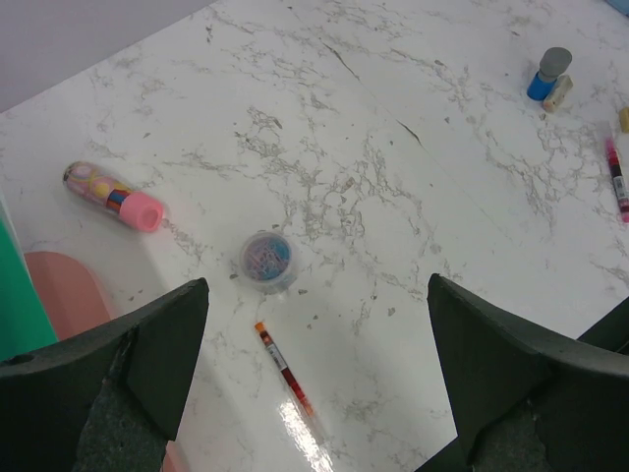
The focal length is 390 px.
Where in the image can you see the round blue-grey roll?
(267, 261)

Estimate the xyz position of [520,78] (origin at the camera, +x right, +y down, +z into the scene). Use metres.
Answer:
(0.283, -0.225, 0.539)

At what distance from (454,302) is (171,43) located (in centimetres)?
64.0

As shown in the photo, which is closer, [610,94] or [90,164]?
[90,164]

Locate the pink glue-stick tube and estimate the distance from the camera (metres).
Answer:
(113,195), 0.462 metres

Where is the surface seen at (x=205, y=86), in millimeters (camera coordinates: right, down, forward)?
(-168, -223, 565)

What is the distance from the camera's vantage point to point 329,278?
17.88 inches

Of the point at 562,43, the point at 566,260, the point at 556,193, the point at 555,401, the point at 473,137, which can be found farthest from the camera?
the point at 562,43

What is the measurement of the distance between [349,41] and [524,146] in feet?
0.97

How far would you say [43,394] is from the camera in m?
0.06

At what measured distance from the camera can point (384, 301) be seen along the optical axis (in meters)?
0.44

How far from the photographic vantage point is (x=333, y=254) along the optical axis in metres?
0.46

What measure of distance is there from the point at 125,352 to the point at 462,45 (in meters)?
0.62

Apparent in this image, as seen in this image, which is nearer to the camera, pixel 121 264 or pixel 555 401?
pixel 555 401

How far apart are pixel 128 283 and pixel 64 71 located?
0.36 meters

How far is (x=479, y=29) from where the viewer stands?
574 mm

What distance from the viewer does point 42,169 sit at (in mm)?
530

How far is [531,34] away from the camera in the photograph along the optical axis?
56.5 centimetres

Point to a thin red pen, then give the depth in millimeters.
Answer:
[285,369], 416 millimeters

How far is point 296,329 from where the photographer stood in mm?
435
